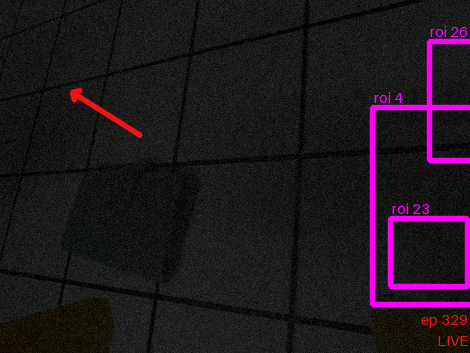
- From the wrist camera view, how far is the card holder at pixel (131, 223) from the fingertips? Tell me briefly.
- From the fingertips, the distance to the card holder at pixel (131, 223) comes to 161 millimetres.
